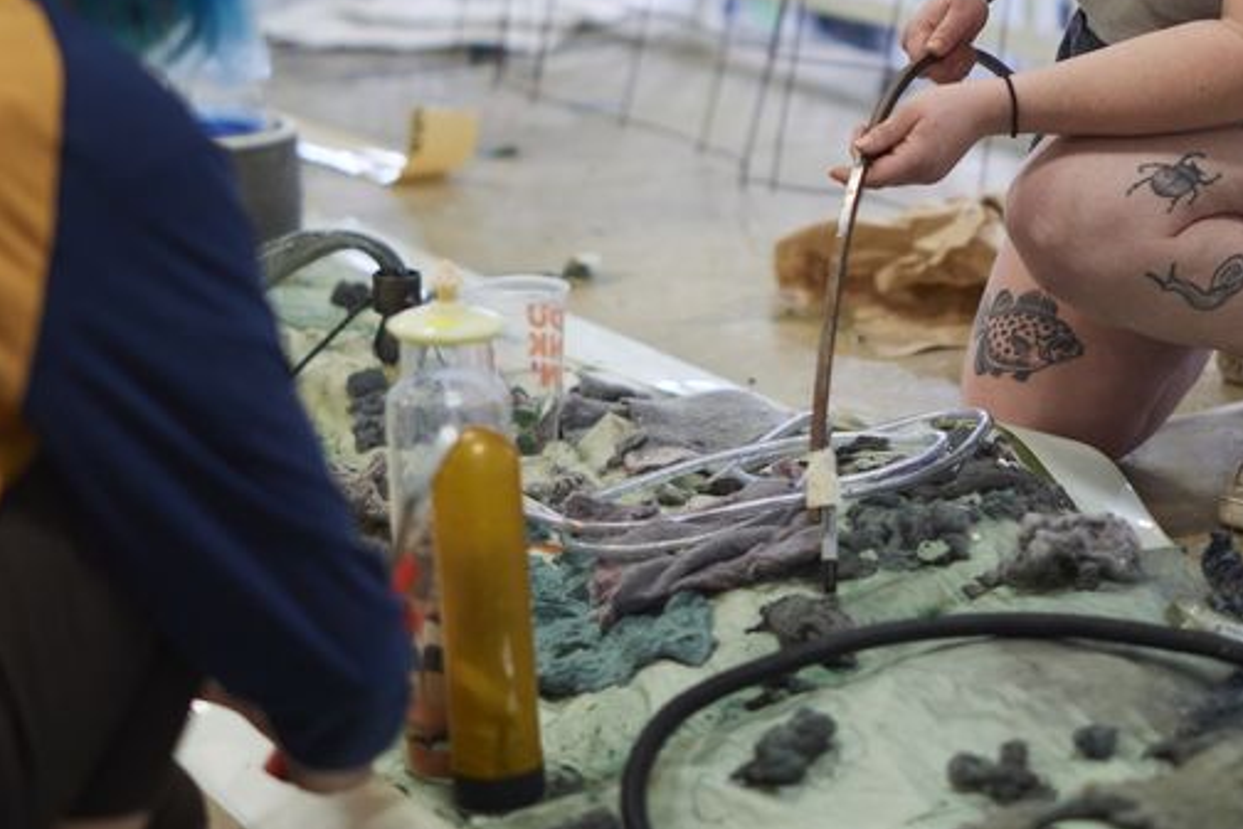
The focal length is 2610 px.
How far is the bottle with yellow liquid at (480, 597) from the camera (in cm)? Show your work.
Opposite edges: (471, 428), (500, 811)
True size ≈ 27.1 cm
Size in the image = sqrt((500 - 471)^2 + (811 - 428)^2) = 384 px
Distance from the camera = focal length * true size / size in the image = 2610 * 27.1 / 384 = 184.2 cm
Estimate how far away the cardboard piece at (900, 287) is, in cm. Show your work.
Opposite edges: (771, 271), (1001, 235)
True size ≈ 28.5 cm
Size in the image = sqrt((1001 - 771)^2 + (271 - 235)^2) = 233 px
Distance from the camera = focal length * true size / size in the image = 2610 * 28.5 / 233 = 319.2 cm
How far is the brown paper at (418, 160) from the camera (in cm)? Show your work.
Opposite edges: (299, 153), (479, 141)
True size ≈ 27.6 cm
Size in the image = sqrt((479 - 299)^2 + (153 - 141)^2) = 180 px
Distance from the camera = focal length * true size / size in the image = 2610 * 27.6 / 180 = 400.2 cm
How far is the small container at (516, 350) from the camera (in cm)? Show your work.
Opposite edges: (541, 274), (541, 409)
True size ≈ 14.2 cm
Size in the image = 409 - 274 = 135 px
Distance from the camera = focal length * true size / size in the image = 2610 * 14.2 / 135 = 274.5 cm
